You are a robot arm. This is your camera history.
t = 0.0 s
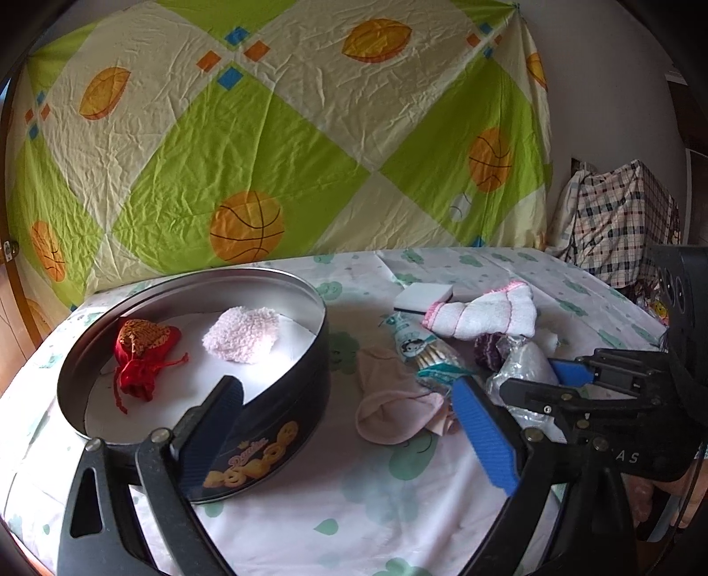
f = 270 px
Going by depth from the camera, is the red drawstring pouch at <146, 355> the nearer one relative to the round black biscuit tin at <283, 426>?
Nope
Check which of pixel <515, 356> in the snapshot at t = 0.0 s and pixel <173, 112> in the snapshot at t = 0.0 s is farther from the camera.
pixel <173, 112> in the snapshot at t = 0.0 s
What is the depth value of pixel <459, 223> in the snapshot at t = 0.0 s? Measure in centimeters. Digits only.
56.1
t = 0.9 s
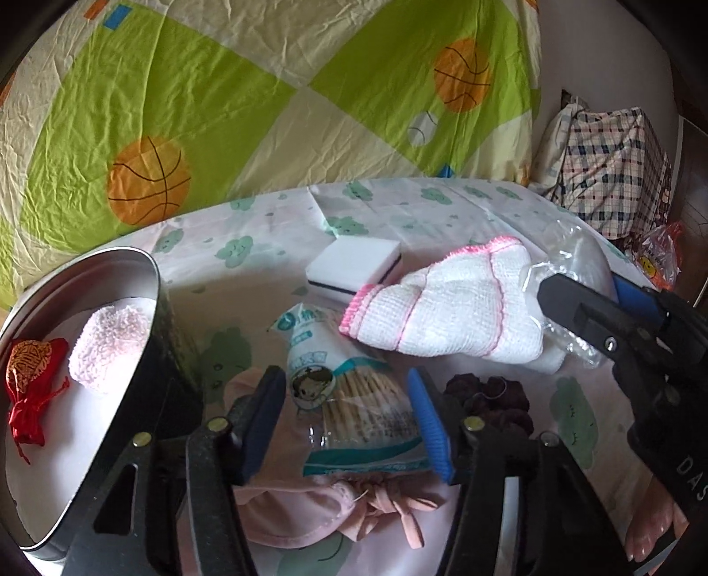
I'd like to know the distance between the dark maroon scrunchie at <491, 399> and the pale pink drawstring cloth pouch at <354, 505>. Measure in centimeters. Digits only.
8.2
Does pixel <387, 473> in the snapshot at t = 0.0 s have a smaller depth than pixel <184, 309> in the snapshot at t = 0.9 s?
Yep
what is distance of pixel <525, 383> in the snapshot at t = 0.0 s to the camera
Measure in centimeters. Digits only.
13.3
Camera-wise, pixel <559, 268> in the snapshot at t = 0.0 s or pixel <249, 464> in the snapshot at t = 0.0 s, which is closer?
pixel <249, 464> in the snapshot at t = 0.0 s
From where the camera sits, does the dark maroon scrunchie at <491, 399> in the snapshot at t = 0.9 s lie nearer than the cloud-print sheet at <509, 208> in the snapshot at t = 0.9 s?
Yep
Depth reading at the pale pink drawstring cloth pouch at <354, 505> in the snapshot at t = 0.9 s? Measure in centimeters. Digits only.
8.7
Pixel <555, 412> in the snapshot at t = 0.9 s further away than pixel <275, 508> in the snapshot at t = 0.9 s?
Yep
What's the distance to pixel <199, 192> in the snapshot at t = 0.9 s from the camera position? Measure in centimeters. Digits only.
34.5
